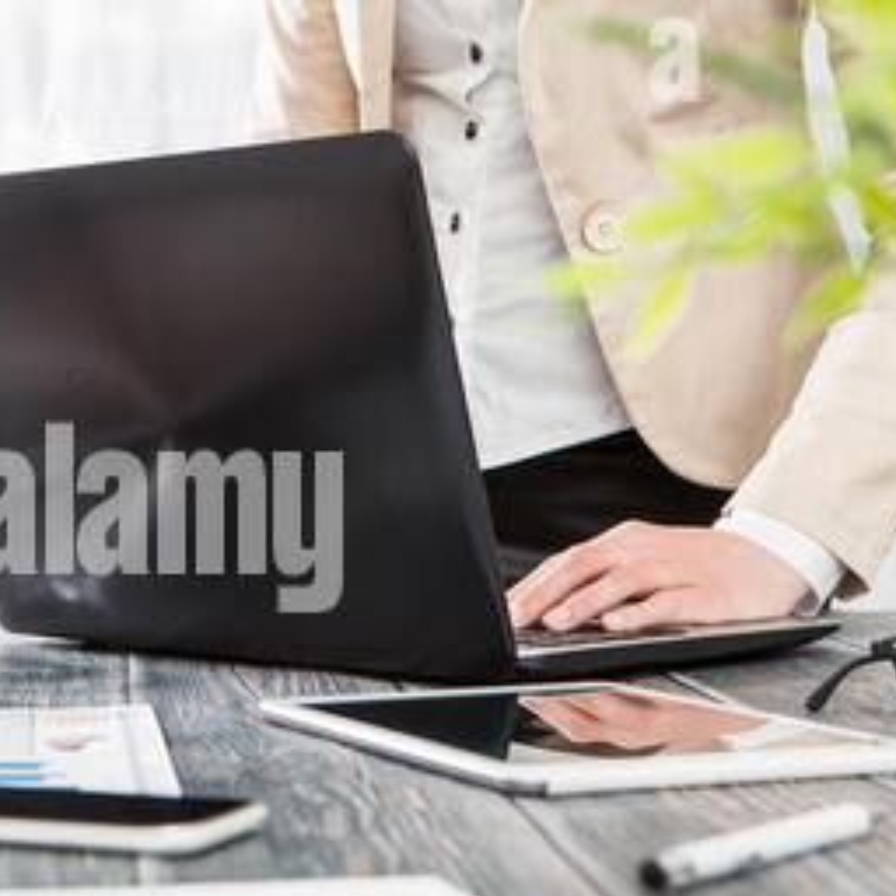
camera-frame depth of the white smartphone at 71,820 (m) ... 0.91
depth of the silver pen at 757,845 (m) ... 0.88
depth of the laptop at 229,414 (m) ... 1.28
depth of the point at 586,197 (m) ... 1.62
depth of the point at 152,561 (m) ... 1.37
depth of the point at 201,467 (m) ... 1.31
